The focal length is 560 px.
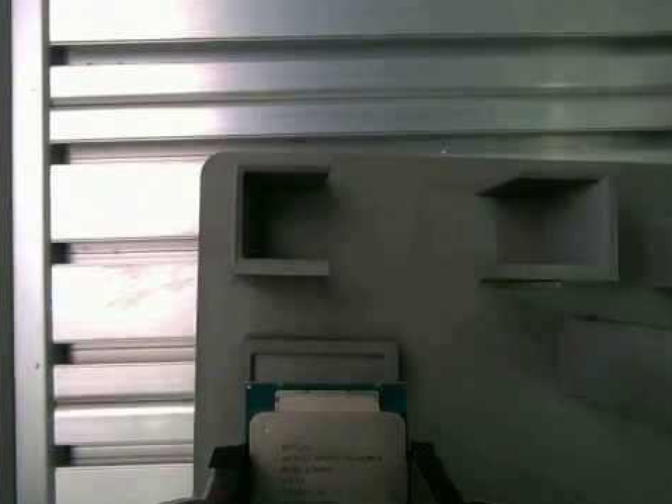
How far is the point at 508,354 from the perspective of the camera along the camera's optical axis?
222 millimetres

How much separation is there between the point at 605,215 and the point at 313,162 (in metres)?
0.10

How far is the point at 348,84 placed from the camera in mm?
226

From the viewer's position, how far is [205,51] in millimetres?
222

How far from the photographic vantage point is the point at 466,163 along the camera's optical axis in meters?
0.22

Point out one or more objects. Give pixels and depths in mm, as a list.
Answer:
- small raised rectangular seat [321,361]: 203 mm
- cpu [327,479]: 148 mm

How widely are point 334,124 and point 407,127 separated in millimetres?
30

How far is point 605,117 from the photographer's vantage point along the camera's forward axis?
0.24 meters

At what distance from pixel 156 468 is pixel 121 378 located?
3.8 cm

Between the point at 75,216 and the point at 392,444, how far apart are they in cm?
14.9

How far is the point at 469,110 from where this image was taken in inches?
9.08

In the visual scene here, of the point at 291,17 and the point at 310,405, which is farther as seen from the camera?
the point at 291,17

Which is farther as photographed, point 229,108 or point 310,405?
point 229,108

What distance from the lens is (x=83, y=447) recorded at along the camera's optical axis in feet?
0.70

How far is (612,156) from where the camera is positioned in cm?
23.7

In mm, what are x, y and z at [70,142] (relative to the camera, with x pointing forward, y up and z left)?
(214, 44, 106)

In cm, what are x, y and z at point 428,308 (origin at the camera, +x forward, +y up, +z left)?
(21.9, -2.2, -3.6)
